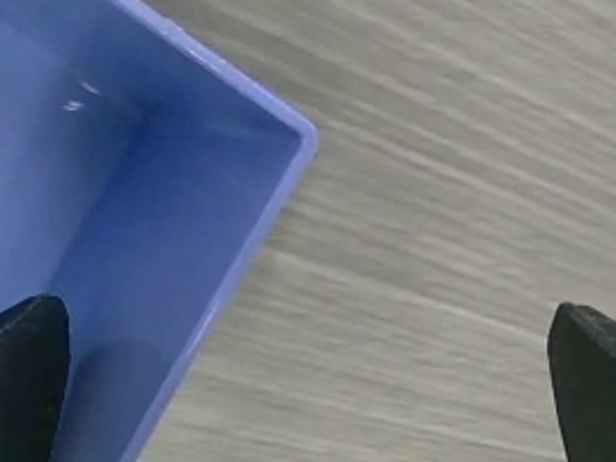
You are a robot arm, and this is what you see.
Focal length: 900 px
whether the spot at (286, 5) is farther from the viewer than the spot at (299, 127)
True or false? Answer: true
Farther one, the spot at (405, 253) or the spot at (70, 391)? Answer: the spot at (405, 253)
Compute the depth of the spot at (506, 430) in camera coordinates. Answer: 24.4 cm
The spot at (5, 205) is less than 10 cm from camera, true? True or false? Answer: false
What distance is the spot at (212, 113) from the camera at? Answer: 15.3 cm
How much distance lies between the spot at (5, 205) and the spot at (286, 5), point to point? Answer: 7.4 cm
